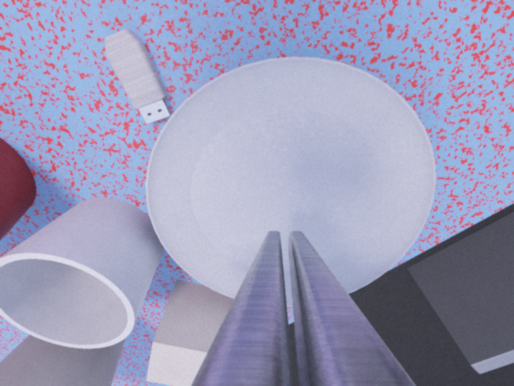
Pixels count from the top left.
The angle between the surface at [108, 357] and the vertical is 9°.
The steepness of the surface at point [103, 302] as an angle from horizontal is 86°.
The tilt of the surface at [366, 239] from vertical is 67°.
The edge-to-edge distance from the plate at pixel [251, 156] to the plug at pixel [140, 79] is 0.9 centimetres.
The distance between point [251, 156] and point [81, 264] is 9.9 centimetres.
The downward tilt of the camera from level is 61°.
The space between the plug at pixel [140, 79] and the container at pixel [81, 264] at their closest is 5.9 centimetres.
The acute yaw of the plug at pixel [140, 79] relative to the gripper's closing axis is 72°.
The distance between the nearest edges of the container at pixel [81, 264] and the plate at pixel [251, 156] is 0.7 centimetres.
